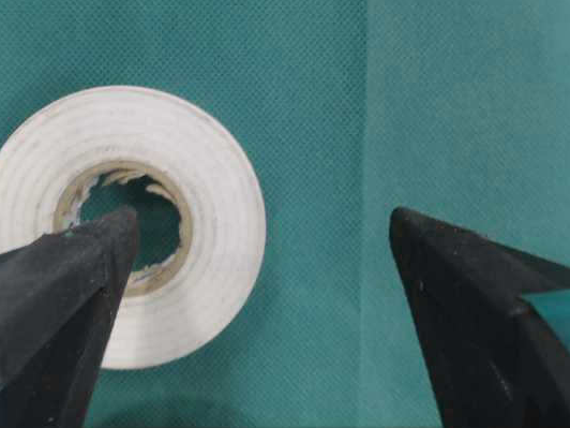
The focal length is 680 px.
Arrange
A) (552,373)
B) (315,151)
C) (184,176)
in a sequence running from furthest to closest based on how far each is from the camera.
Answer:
(315,151), (184,176), (552,373)

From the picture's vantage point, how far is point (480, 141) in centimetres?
20.5

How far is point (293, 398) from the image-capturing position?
20.8 centimetres

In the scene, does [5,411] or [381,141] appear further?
[381,141]

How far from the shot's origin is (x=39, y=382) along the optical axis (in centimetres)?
12.6

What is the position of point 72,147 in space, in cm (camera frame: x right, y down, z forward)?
(-5.6, -1.8, 17.8)

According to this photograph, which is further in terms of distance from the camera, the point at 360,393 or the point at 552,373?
the point at 360,393

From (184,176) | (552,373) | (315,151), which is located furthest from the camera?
(315,151)

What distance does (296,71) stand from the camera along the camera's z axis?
19.8 centimetres

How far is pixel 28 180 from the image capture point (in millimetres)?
178

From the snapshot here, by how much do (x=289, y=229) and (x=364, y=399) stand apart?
5.7cm

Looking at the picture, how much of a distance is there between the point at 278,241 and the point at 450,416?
0.280 ft

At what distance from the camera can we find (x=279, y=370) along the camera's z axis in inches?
8.16

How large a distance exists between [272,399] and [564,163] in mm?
113

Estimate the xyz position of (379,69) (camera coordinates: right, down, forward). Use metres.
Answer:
(0.028, -0.042, 0.200)

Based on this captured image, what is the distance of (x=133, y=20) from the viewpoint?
193 mm

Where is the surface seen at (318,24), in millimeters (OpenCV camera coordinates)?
(10, -55, 197)

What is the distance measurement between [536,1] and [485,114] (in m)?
0.036

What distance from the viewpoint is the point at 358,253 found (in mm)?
206

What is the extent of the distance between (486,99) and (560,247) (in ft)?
0.166

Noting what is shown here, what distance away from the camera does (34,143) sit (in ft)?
0.583

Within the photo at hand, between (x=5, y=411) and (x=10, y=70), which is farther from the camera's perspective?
(x=10, y=70)
